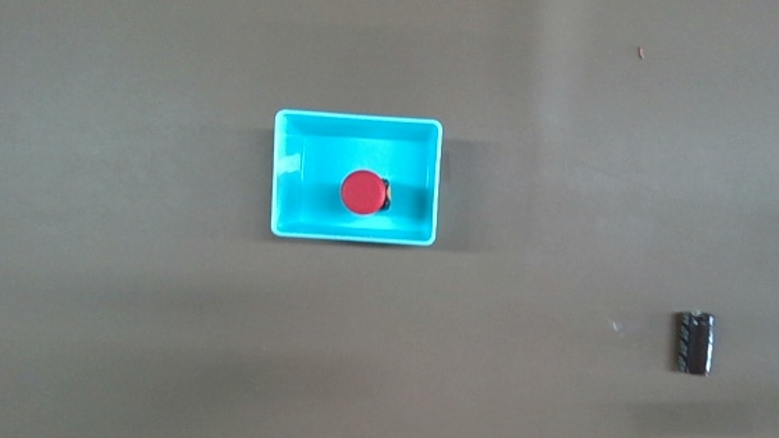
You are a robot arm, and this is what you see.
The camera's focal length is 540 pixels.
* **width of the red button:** 43 mm
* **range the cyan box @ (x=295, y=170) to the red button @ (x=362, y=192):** 91 mm
